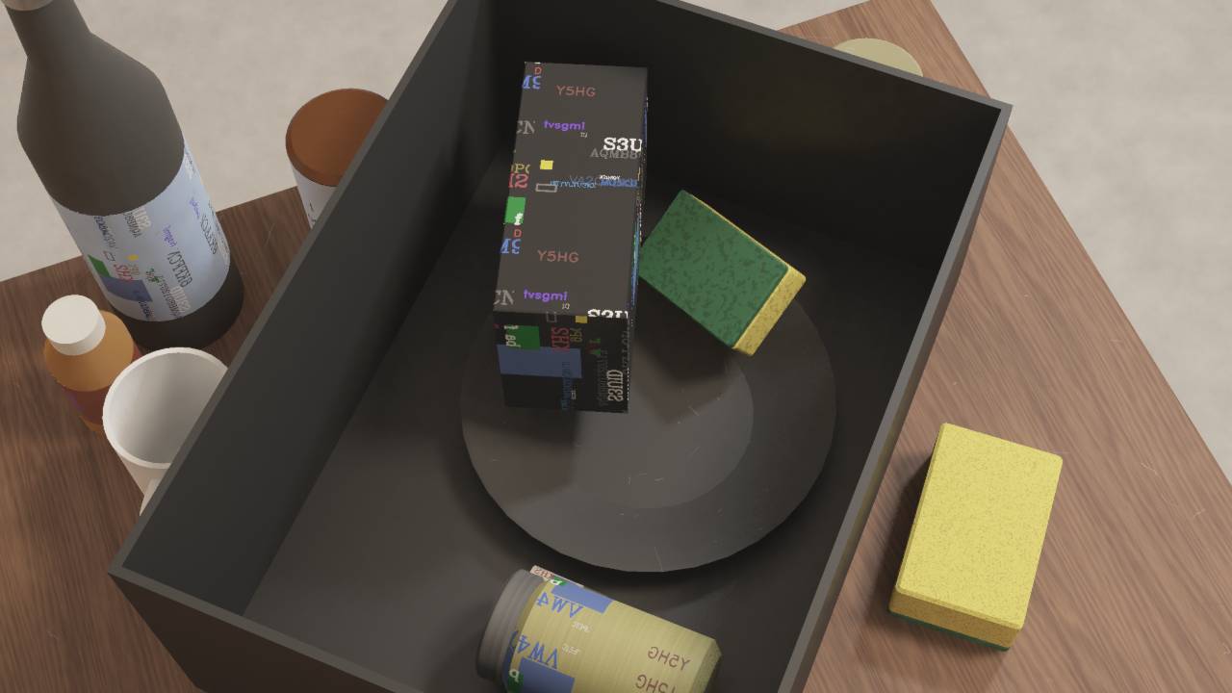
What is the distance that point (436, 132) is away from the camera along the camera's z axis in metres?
0.947

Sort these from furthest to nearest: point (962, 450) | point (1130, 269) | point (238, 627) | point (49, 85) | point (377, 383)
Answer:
1. point (1130, 269)
2. point (377, 383)
3. point (962, 450)
4. point (49, 85)
5. point (238, 627)

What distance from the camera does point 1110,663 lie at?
90.1 cm

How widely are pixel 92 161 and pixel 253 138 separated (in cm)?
141.5

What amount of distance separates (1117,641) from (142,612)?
506 mm

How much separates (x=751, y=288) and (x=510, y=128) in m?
0.225

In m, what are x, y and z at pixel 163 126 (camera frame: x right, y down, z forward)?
(-0.228, -0.111, 0.851)

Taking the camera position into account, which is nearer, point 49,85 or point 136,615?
point 49,85

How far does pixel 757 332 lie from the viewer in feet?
3.101

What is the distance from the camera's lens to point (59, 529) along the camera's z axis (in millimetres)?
948

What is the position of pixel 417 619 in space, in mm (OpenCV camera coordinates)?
(-108, 148, 916)

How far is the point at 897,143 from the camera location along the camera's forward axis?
36.47 inches

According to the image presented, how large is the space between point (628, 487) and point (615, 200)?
0.557 ft

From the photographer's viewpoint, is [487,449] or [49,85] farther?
[487,449]

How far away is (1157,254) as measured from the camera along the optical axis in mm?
2111

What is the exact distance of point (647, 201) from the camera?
41.08 inches

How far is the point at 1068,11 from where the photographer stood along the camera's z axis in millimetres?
2299

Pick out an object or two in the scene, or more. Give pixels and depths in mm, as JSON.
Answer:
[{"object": "plate", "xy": [673, 449], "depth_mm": 958}, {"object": "sponge", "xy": [976, 537], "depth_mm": 895}]
